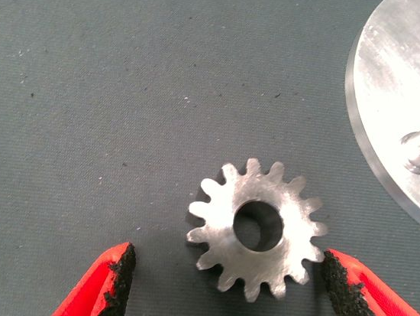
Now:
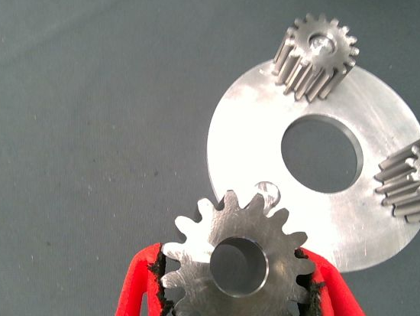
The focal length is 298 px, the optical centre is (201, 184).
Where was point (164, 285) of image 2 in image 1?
on the gripper
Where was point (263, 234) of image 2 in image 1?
moved
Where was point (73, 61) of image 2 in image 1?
out of view
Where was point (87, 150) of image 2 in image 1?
[186, 51]
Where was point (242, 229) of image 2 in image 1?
moved
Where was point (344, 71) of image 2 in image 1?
out of view
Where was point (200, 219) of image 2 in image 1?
on the gripper
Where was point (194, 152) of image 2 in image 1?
[328, 77]
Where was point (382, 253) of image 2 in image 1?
out of view
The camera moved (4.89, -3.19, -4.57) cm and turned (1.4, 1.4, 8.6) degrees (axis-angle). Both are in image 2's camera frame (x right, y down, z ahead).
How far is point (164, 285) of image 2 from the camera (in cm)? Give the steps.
In image 1: it moves with the camera, so can't triangulate
Estimated depth ≈ 7.7 cm
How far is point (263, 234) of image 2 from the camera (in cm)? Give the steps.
In image 1: it moved, so can't triangulate
Estimated depth ≈ 8.1 cm
